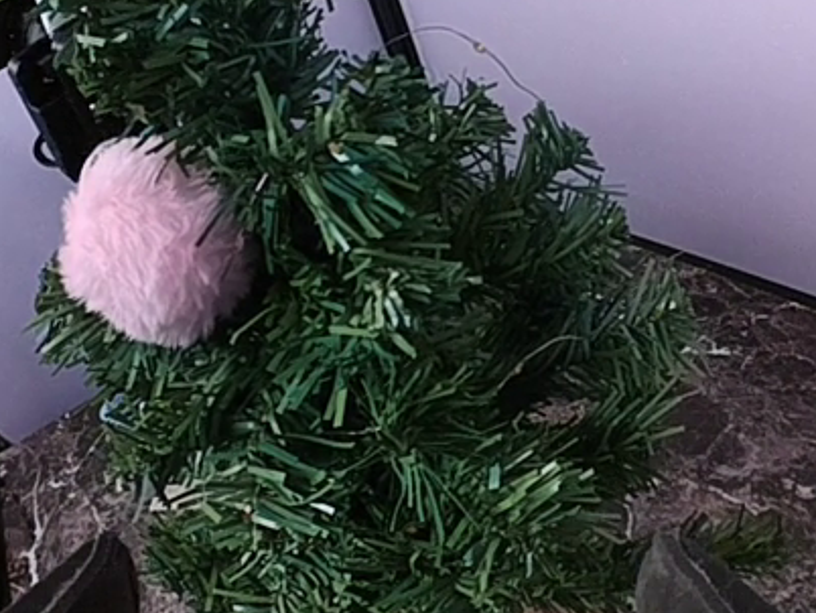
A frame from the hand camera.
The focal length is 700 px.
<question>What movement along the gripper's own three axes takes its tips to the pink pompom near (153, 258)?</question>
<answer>It needs 0.058 m to the left, 0.010 m up and 0.084 m forward.</answer>
